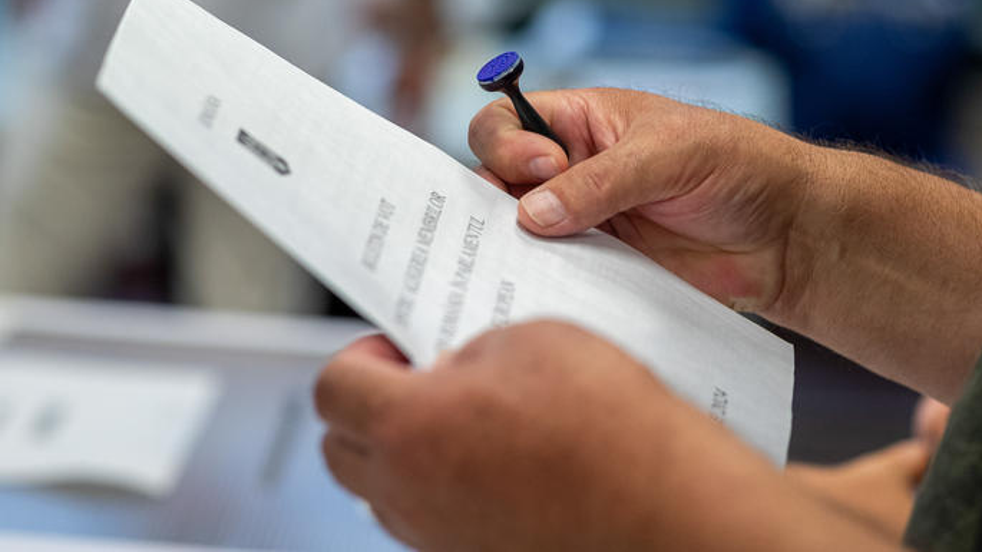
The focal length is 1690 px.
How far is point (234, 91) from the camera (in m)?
0.613
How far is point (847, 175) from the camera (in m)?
0.751
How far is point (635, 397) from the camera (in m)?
0.544
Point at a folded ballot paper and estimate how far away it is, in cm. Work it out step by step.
Position in the image: (419, 217)
Endpoints: (109, 56), (786, 417)
Size in pixels = sqrt((786 - 109)^2 + (417 - 56)^2) = 767 px
Real size: about 28.0 cm
Distance = focal length * real size / size in pixels = 1690 * 28.0 / 767 = 61.7 cm
